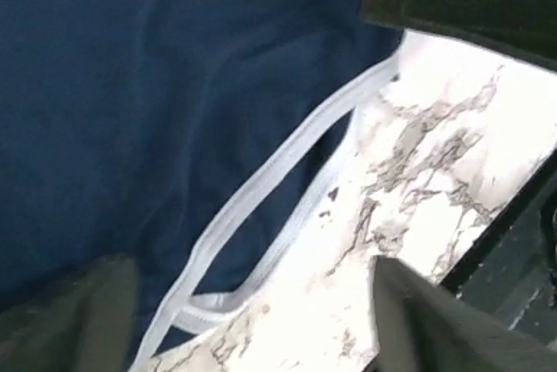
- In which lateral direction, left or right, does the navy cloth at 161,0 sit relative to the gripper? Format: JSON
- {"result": "left"}
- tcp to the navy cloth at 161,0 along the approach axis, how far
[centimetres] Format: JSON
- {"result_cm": 6.6}
